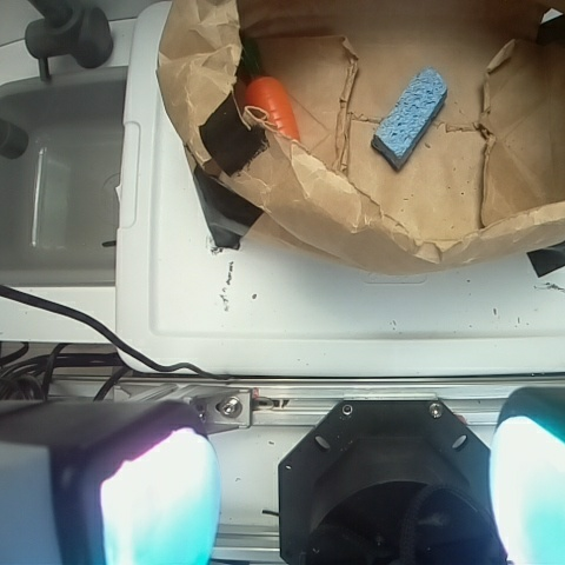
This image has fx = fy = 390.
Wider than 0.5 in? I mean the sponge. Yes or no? yes
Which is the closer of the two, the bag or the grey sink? Depth-wise, of the bag and the grey sink, the nearer is the bag.
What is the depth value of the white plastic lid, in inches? The distance between the lens and the white plastic lid is 10.8 in.
